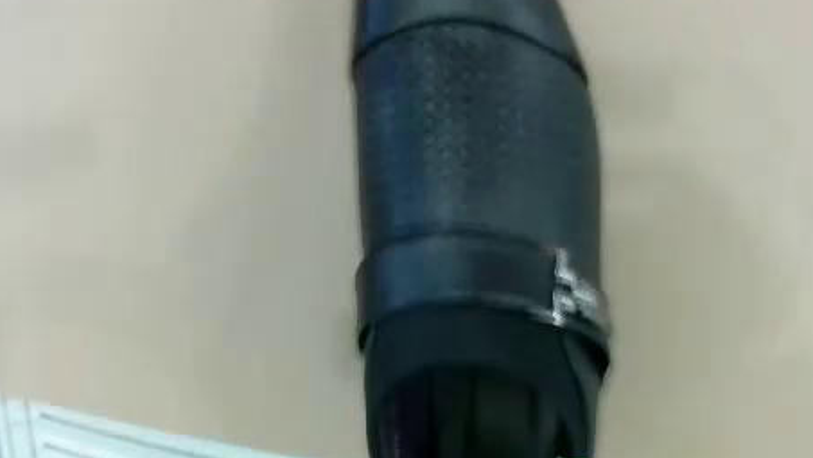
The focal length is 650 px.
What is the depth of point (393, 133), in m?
0.202
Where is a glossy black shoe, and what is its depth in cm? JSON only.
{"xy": [480, 291], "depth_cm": 18.1}
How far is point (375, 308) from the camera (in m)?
0.194
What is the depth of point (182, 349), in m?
0.306
